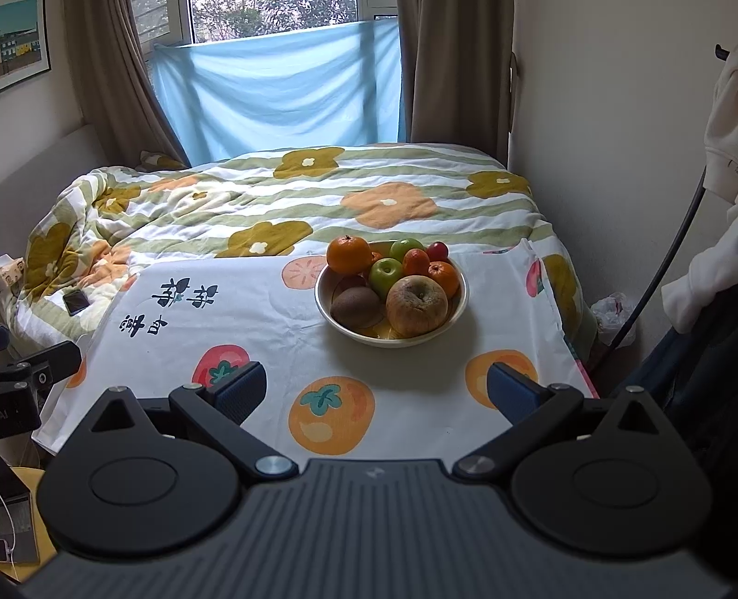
* **distance camera to the point at (265, 413):** 0.356 meters
* **viewer distance to the point at (566, 151):** 0.969 meters
* **camera proximity the point at (147, 186) vs the point at (421, 136):** the point at (147, 186)
